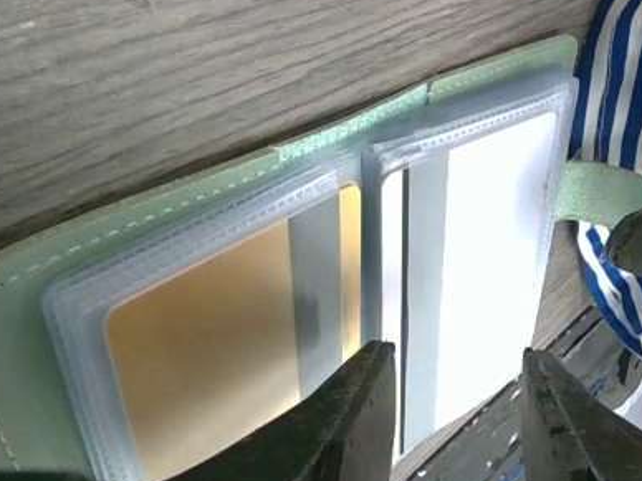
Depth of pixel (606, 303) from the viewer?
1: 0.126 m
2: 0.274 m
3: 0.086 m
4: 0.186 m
2
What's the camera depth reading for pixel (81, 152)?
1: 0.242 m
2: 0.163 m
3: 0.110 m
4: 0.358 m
3
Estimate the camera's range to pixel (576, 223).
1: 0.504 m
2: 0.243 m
2
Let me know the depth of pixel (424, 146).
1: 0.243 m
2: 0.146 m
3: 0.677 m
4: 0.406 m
2
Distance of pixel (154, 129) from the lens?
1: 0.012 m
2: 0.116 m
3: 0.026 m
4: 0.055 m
2
